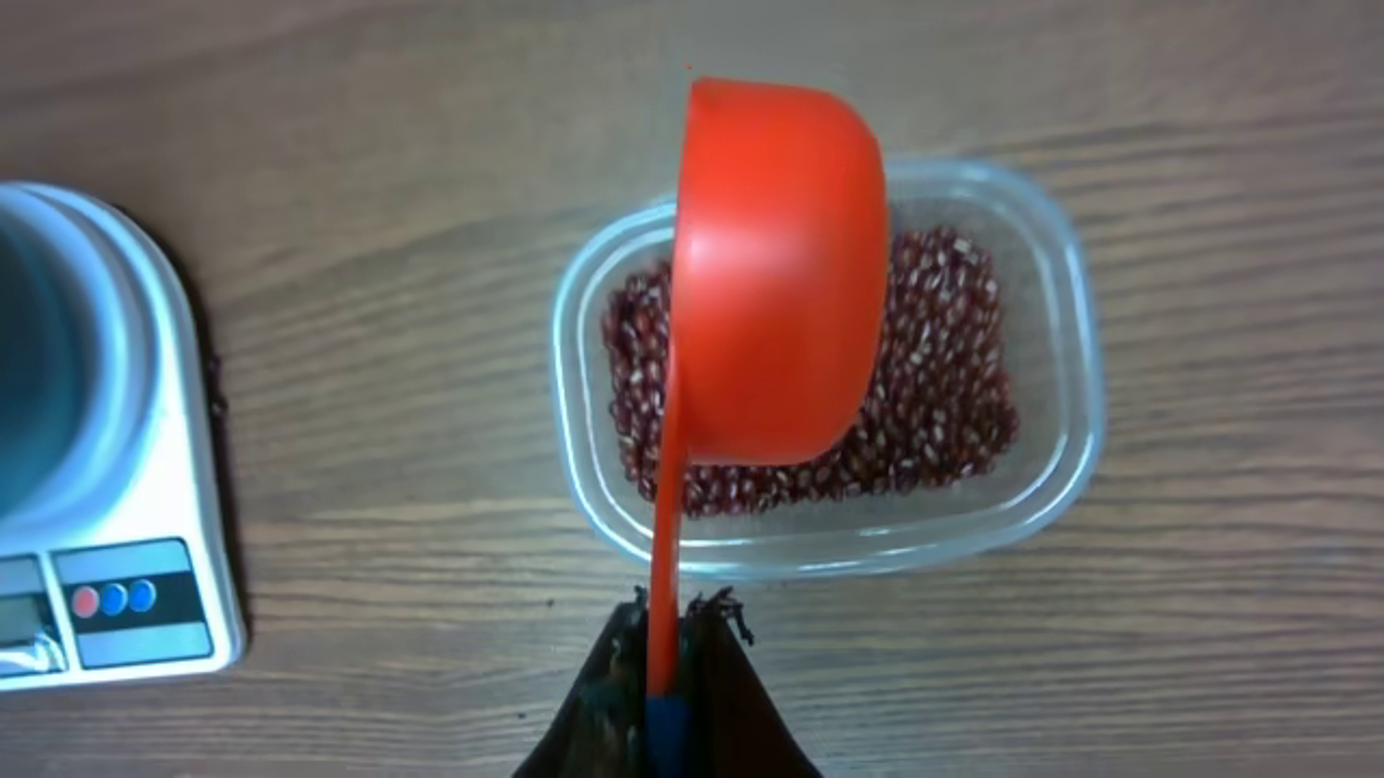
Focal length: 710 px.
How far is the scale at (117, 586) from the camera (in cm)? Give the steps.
True size ≈ 20.3 cm
Opposite edges: (123, 217), (123, 679)
Size in the image = 679 − 217 = 462 px
Distance from the camera = focal length × true size / size in the image = 710 × 20.3 / 462 = 31.2 cm
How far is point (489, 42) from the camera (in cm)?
29.5
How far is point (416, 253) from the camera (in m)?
0.301
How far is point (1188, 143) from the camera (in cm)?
25.8
